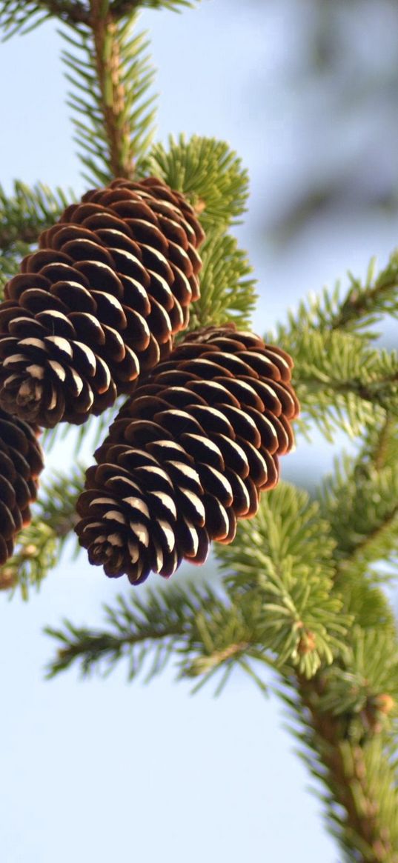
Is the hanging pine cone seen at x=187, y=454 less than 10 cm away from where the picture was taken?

no

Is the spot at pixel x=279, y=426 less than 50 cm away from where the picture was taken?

yes

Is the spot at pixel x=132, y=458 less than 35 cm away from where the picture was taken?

yes

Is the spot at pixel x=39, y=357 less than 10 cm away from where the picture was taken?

no

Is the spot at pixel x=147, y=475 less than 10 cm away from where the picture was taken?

no

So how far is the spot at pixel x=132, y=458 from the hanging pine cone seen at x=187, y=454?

It's about 0.9 cm.

